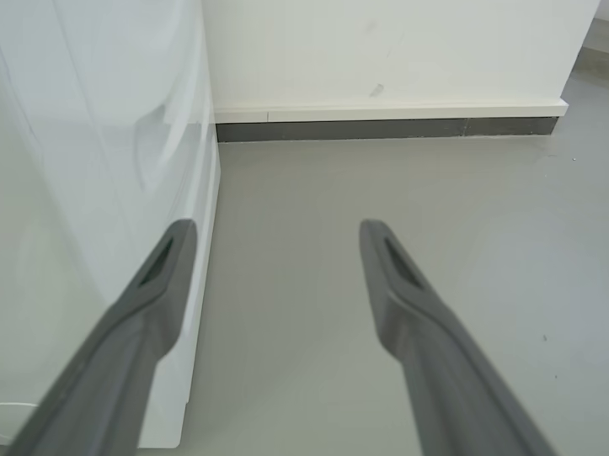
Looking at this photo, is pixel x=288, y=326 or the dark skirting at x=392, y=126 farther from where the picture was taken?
The dark skirting at x=392, y=126.
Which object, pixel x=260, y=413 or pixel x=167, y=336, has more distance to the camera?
That would be pixel x=260, y=413.
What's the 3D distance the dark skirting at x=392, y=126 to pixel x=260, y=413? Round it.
Straight line: 61 cm.
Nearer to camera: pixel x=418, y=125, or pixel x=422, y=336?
pixel x=422, y=336
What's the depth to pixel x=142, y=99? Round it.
Somewhere near 30 cm.
